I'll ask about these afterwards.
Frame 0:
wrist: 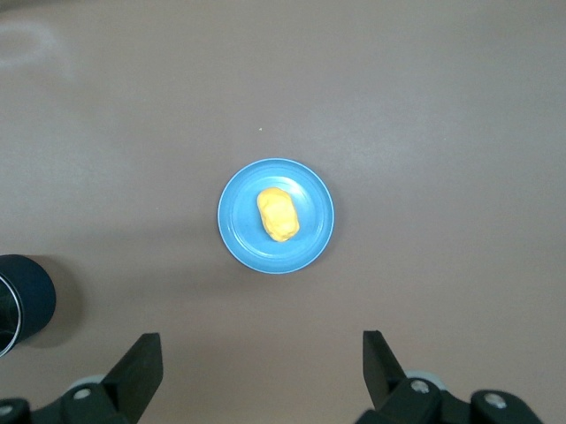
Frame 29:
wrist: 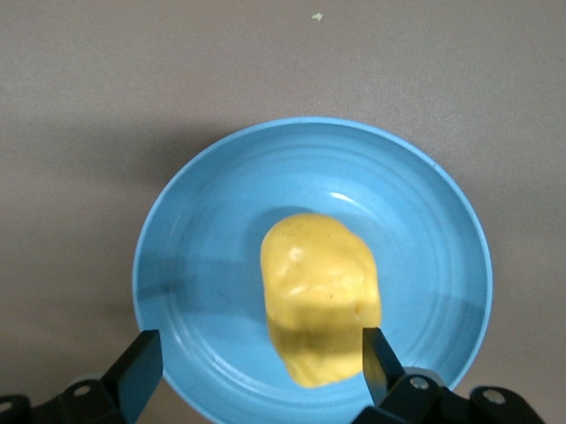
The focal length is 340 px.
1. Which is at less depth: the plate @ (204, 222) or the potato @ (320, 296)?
the potato
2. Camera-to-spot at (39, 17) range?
185mm
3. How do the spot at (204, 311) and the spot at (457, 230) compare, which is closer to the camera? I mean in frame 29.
the spot at (457, 230)
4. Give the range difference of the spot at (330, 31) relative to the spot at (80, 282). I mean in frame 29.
-37mm
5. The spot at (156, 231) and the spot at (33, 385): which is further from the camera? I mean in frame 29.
the spot at (33, 385)
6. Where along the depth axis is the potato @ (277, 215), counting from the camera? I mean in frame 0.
548mm
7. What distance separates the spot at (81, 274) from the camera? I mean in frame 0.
627mm
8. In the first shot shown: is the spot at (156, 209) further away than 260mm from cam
yep
